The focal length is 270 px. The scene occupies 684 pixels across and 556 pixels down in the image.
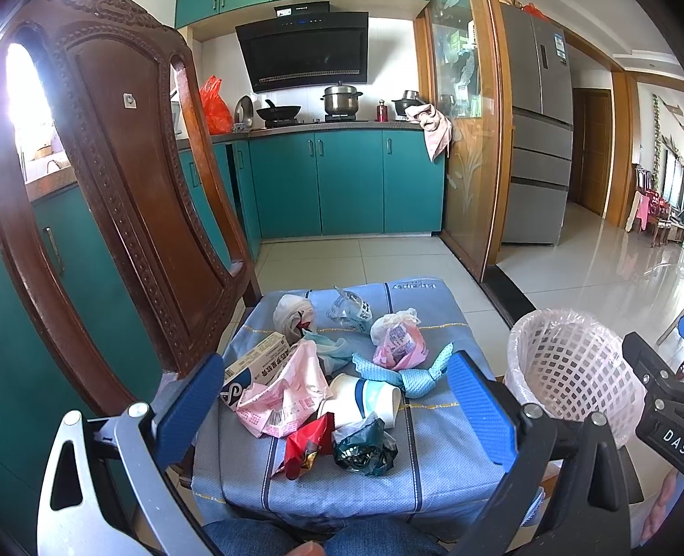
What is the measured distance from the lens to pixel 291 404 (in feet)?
0.924

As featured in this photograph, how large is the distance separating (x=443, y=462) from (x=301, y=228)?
169.6cm

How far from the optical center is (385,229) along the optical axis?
1817 mm

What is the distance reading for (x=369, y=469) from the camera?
8.86 inches

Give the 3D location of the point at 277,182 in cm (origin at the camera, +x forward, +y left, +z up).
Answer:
(162.2, 40.5, 60.6)

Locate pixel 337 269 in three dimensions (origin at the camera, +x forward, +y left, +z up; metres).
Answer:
(1.511, 0.027, 0.048)

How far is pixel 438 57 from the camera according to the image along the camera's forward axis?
1336mm

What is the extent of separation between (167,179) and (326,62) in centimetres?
188.9

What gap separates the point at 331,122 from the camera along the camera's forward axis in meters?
1.460

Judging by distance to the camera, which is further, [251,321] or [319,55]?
[319,55]

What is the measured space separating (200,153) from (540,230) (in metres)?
2.136

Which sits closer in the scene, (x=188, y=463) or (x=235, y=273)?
(x=188, y=463)

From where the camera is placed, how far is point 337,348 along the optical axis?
0.353 metres

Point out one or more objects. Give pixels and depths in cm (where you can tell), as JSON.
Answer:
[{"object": "pink wrapper", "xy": [282, 396], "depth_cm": 29.0}, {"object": "denim-clad knee", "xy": [266, 542]}, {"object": "red packet", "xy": [308, 443], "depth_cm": 22.9}, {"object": "small carton", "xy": [254, 368], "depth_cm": 34.7}, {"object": "blue cloth-covered seat", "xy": [435, 470], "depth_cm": 22.9}, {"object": "dark green crumpled bag", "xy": [364, 448], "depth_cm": 22.0}]

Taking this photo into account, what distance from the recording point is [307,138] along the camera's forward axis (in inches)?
58.77

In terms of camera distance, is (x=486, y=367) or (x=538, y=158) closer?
(x=486, y=367)

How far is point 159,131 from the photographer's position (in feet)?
0.872

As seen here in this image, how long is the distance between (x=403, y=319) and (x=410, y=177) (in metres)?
1.472
